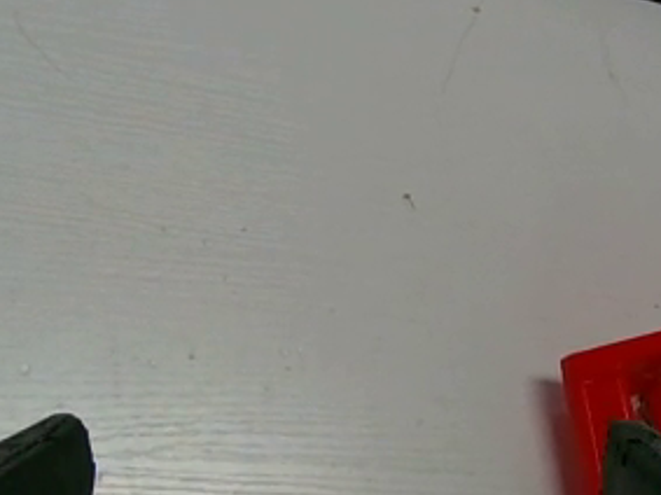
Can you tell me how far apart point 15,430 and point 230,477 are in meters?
0.087

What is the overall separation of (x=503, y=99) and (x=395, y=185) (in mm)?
94

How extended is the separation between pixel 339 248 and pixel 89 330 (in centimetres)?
12.4

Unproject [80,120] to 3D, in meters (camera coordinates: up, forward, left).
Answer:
(0.057, 0.426, 0.112)

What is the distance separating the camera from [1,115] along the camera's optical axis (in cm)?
41.5

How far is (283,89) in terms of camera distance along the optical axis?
0.470 m

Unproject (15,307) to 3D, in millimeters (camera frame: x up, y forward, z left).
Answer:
(-25, 381, 129)

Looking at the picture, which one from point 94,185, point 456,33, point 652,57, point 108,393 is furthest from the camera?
point 652,57

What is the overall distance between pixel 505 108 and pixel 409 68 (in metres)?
0.059

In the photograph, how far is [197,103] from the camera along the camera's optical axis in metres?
0.450

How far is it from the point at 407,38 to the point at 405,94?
0.036m

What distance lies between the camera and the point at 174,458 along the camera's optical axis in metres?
0.376

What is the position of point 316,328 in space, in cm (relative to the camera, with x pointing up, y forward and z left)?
(-3.7, 42.1, 0.6)

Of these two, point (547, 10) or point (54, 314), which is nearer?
point (54, 314)

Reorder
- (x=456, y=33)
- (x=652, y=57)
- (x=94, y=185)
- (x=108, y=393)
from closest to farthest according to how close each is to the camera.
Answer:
1. (x=108, y=393)
2. (x=94, y=185)
3. (x=456, y=33)
4. (x=652, y=57)

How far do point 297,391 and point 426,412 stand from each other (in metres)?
0.062

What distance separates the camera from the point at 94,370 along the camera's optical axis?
38.1cm

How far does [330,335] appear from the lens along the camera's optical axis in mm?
422

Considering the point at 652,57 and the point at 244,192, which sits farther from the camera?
the point at 652,57

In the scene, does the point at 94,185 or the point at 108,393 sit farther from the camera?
the point at 94,185

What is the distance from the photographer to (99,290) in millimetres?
396

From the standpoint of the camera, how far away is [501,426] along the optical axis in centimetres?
43.1

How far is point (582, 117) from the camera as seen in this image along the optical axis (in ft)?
1.739
